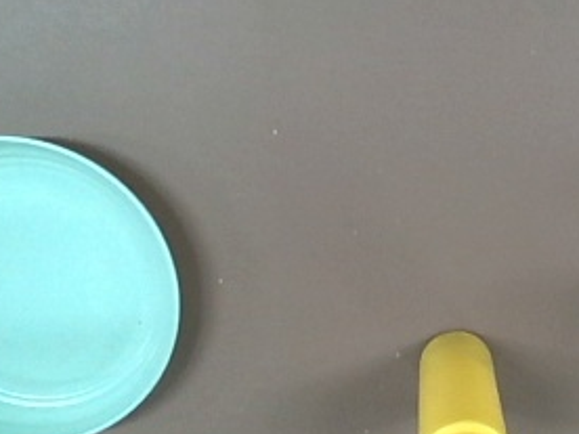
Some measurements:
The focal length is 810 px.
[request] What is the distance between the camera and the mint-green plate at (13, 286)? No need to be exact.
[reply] I'd say 55 centimetres.
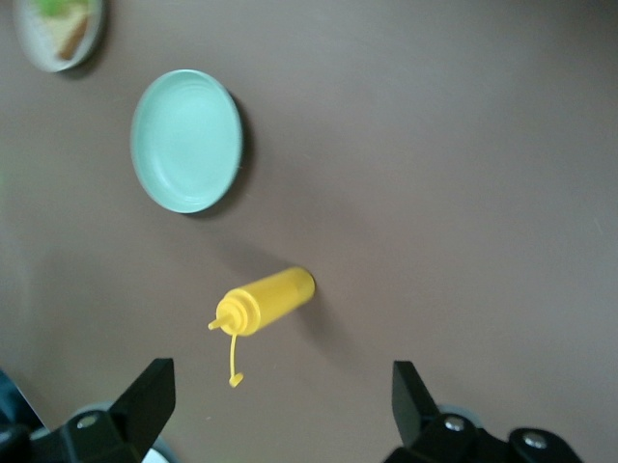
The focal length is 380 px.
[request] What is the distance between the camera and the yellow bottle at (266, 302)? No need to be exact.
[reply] I'd say 38 centimetres.
